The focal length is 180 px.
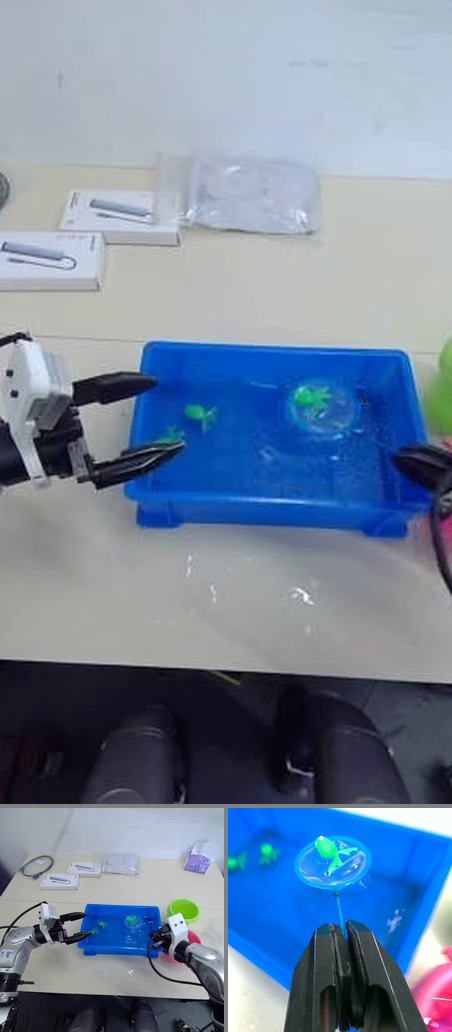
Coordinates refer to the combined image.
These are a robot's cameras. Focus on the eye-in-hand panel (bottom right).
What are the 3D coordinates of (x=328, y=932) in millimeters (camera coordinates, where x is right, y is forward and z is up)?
(-5, 74, -5)

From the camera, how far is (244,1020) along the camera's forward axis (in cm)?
19.4

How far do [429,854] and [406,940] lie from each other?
11.1 cm

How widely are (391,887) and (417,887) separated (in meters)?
0.03

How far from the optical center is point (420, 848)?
7.79 inches

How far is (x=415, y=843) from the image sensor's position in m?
0.20

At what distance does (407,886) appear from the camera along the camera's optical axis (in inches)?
9.14

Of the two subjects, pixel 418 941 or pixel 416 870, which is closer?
pixel 418 941

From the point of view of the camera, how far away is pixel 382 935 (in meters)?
0.21

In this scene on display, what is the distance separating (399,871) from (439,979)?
5.49 inches

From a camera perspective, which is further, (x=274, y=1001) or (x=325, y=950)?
(x=274, y=1001)

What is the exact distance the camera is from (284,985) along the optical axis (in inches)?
5.32

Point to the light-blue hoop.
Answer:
(368, 860)

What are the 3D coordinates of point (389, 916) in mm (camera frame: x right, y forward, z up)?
(59, 223, 5)

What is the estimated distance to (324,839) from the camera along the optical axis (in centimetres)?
18.0

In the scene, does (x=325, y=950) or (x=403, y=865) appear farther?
(x=403, y=865)

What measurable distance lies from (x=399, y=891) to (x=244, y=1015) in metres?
0.23

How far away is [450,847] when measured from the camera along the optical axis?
7.25 inches
